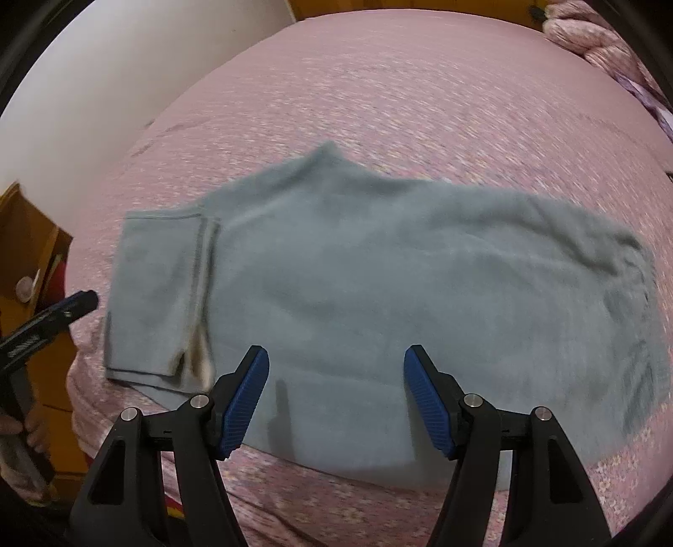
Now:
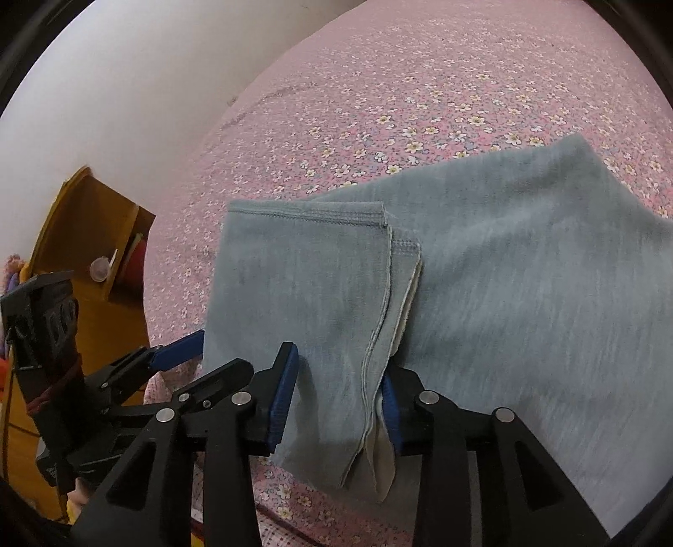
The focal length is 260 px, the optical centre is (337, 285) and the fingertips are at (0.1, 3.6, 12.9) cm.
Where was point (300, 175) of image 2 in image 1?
[171, 196]
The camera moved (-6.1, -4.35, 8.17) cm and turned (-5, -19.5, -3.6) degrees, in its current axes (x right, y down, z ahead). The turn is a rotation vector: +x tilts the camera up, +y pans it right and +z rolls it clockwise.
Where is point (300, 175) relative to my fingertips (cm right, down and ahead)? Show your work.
Match in image 1: (171, 196)
Lens distortion: too large to triangulate
Depth ≈ 18.2 cm
Right of the camera ≈ -2.8 cm
Down from the camera ≈ -8.3 cm
From the fingertips = (right, down, depth) − fingertips = (-2.8, -8.3, 18.2) − (0.1, 3.6, 12.9) = (-2.9, -11.9, 5.3) cm
Would closing now pinch that exact spot? no
